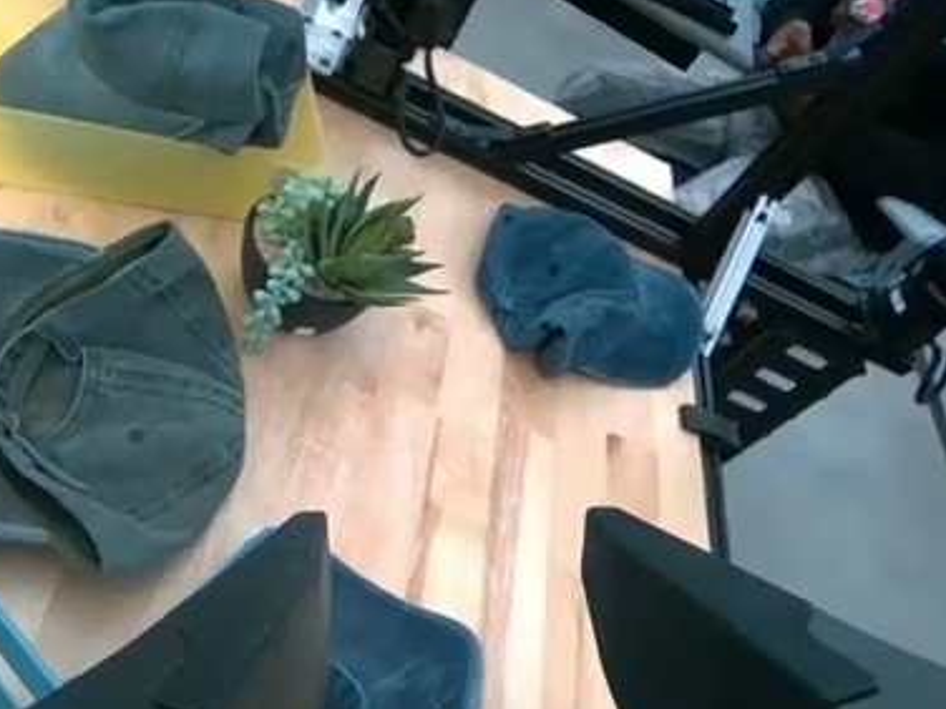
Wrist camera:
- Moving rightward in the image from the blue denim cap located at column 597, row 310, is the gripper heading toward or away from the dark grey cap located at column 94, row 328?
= away from
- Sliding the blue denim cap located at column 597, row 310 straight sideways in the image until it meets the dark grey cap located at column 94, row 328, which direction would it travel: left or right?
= left
